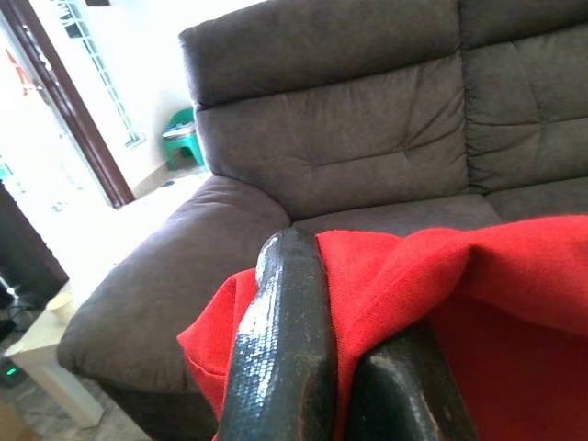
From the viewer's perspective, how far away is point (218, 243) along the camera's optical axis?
739 millimetres

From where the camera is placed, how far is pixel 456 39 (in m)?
0.83

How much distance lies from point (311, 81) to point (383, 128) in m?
0.20

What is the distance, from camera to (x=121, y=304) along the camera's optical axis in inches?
22.77

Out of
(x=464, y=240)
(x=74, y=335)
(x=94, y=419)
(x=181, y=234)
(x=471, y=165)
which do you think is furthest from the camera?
(x=94, y=419)

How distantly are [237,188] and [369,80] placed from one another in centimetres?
41.2

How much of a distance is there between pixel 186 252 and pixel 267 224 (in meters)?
0.23

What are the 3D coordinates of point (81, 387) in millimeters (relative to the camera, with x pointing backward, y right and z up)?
(-1046, -609, -478)

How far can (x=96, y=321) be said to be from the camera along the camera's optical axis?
56.5 centimetres

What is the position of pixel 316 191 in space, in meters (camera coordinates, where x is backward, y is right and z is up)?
(-0.923, 0.047, 0.065)

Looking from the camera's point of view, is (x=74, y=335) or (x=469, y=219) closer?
(x=74, y=335)

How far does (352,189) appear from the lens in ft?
2.96

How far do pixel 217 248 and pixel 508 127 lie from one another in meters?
0.69

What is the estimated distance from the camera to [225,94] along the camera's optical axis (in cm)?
94.9

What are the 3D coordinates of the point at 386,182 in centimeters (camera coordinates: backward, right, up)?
(-88.7, 21.1, 8.4)

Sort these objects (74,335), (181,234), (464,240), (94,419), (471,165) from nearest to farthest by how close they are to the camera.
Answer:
(464,240) < (74,335) < (181,234) < (471,165) < (94,419)

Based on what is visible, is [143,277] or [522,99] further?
[522,99]

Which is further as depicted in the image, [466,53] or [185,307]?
[466,53]

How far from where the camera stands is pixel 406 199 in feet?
2.92

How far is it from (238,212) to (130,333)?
1.214 feet

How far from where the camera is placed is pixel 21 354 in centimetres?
92.1

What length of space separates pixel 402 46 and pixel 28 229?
1.16m

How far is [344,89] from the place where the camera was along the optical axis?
0.89 m
